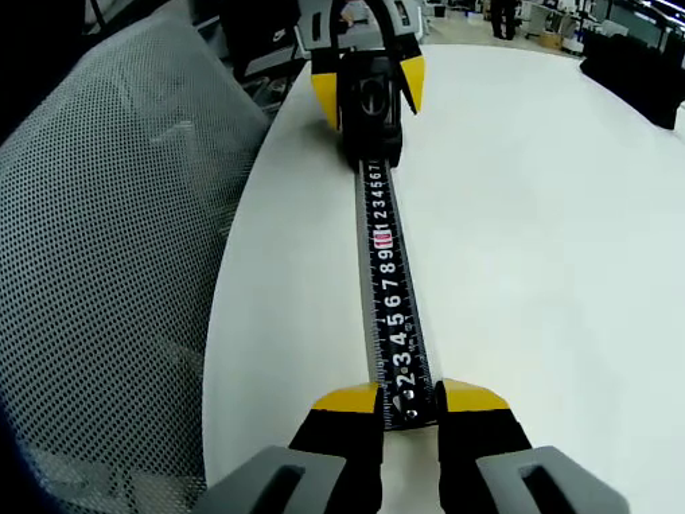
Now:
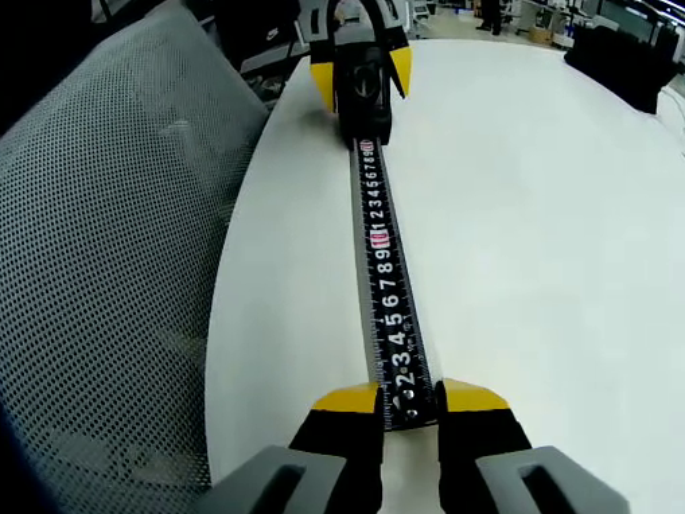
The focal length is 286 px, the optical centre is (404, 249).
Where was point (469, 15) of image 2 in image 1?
[478, 18]
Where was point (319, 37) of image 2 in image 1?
[321, 44]
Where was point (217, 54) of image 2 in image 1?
[214, 61]
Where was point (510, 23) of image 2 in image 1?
[520, 27]
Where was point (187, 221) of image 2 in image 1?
[184, 236]
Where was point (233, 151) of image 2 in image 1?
[233, 160]
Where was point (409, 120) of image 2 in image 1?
[418, 131]
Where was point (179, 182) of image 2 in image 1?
[176, 194]
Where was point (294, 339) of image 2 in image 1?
[291, 371]
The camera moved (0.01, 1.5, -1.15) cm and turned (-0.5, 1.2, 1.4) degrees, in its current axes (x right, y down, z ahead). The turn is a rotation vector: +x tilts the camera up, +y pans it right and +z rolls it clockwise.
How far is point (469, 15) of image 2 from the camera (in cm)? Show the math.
Match in image 1: (478, 18)
Lens distortion: too large to triangulate
Depth: about 352.0 cm
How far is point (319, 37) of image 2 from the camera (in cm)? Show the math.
Match in image 1: (321, 44)
Lens distortion: too large to triangulate
Depth: about 18.6 cm
